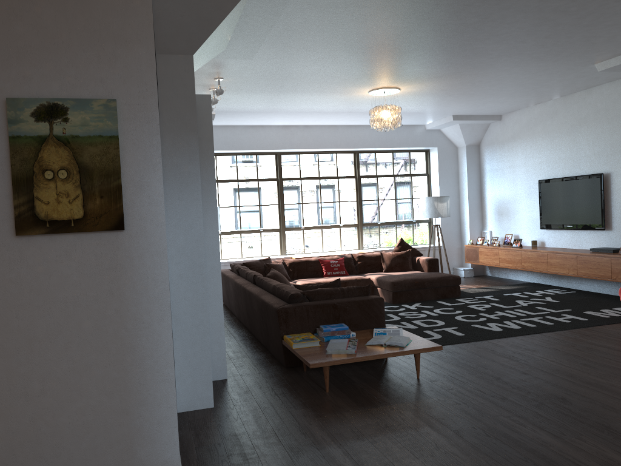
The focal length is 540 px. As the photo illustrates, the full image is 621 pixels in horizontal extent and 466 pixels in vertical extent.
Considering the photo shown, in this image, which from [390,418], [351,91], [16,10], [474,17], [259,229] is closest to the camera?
[16,10]

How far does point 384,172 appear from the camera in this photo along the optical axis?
10.7 m

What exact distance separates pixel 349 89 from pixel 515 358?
4.03 metres

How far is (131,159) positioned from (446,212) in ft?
26.8

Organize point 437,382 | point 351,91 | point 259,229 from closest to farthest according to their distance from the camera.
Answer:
point 437,382 → point 351,91 → point 259,229

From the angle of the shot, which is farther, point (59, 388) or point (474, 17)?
point (474, 17)

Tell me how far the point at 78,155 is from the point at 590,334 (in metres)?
5.13

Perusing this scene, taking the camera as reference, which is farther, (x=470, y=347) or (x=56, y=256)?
(x=470, y=347)

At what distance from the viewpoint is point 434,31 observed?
4.96 meters

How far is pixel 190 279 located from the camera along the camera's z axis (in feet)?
12.6

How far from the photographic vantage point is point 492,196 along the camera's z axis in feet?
33.5

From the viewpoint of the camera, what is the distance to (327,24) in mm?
4635

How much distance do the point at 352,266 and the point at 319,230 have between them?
5.03ft

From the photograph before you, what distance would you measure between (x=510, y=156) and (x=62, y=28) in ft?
28.3

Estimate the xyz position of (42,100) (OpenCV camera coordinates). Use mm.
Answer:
(-1181, -584, 2372)

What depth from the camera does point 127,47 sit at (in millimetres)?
2498

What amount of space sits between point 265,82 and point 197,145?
2.95m

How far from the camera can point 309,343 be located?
14.6ft

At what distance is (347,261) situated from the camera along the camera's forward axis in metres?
9.01

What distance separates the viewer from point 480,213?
10541 mm

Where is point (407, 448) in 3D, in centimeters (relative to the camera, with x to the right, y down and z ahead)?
(55, 123, 307)

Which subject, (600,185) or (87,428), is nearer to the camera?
(87,428)

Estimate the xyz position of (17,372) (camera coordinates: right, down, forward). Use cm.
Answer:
(-130, 62, 239)
